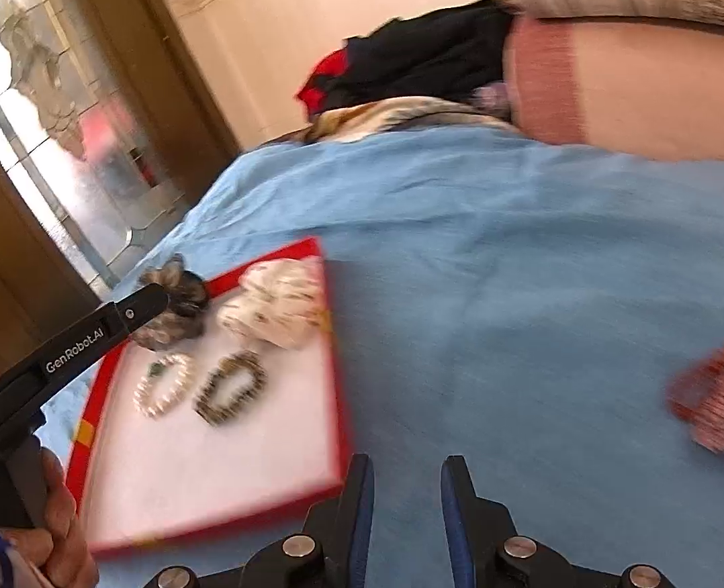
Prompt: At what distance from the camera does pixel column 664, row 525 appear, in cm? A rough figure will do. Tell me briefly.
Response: The range from the camera to pixel column 664, row 525 is 13 cm.

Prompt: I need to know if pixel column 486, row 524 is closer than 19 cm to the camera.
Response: Yes

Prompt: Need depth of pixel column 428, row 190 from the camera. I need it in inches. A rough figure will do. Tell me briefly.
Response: Seen from the camera, pixel column 428, row 190 lies at a depth of 18 in.

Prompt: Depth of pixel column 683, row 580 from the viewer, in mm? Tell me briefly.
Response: Pixel column 683, row 580 sits 107 mm from the camera.

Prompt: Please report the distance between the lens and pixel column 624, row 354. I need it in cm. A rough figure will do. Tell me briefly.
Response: From the lens, pixel column 624, row 354 is about 21 cm away.

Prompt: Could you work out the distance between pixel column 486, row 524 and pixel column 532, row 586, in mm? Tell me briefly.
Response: distance from pixel column 486, row 524 to pixel column 532, row 586 is roughly 23 mm

